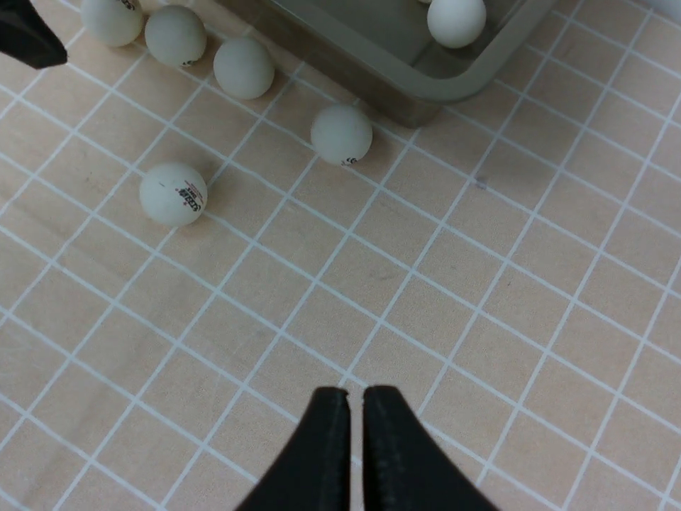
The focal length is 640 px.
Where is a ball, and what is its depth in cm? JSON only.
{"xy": [172, 185], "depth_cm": 37.9}
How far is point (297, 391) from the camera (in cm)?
38.1
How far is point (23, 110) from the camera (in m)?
0.434
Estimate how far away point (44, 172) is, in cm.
41.9
